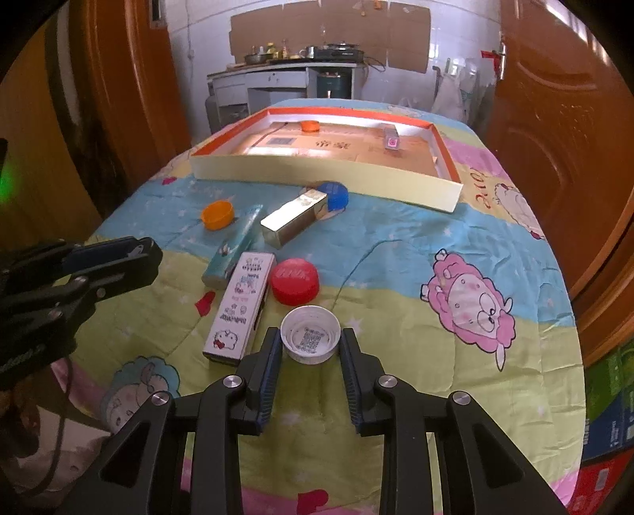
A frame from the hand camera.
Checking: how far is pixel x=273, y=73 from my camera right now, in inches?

Roughly 51.7in from the viewpoint.

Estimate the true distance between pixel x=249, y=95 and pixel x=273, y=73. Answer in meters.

Approximately 0.296m.

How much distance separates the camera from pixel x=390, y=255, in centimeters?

I'd say 17.2cm.

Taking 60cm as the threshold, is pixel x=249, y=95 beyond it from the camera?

Yep.

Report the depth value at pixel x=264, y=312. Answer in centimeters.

Around 14.6cm.

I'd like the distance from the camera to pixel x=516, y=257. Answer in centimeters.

It's about 16.8cm away.

